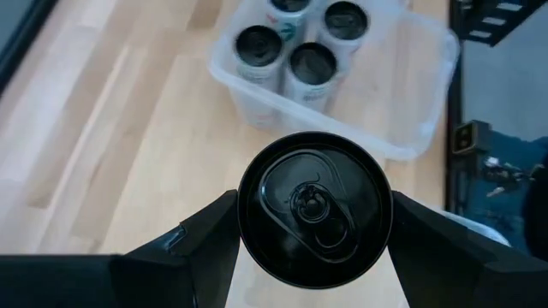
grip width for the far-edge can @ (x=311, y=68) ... 56 mm
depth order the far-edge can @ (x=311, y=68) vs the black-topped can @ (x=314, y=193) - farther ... The far-edge can
